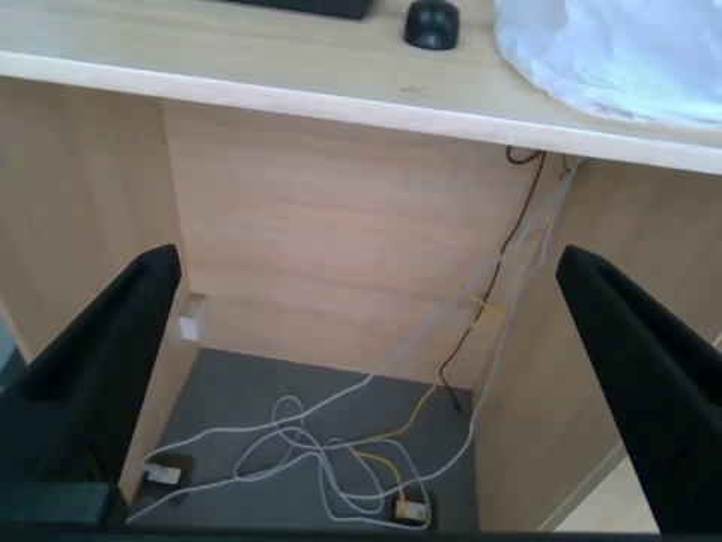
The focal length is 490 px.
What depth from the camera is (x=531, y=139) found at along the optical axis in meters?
0.339

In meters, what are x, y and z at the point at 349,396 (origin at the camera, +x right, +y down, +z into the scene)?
(-0.028, 0.311, 1.242)

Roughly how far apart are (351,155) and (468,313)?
445mm

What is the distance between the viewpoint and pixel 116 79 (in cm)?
34.0

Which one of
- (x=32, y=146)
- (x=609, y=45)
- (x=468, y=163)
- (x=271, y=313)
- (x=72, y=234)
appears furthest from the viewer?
(x=271, y=313)

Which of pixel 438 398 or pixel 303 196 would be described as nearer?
pixel 303 196

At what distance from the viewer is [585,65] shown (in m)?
0.387

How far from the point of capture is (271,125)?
86.7cm

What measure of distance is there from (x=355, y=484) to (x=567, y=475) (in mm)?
506

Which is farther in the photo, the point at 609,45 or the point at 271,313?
the point at 271,313

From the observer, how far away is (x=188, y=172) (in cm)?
93.6

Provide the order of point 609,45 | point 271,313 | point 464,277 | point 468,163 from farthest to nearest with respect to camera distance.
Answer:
point 271,313 > point 464,277 > point 468,163 > point 609,45

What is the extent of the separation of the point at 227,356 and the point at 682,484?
4.195 ft

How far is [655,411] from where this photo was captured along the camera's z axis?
9.6 cm

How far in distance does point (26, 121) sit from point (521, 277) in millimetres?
851

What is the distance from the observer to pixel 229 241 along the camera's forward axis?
1046 millimetres

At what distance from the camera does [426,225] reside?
0.975 m

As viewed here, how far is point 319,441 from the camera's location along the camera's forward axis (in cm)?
116.0

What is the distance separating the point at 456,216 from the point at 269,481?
0.697 metres

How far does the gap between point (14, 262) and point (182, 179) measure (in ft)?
1.398

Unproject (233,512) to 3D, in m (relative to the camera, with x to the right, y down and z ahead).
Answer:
(-0.269, 0.512, 1.045)

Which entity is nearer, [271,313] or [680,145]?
[680,145]

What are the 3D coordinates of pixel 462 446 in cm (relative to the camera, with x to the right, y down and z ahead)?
(23.8, 41.0, 118.2)
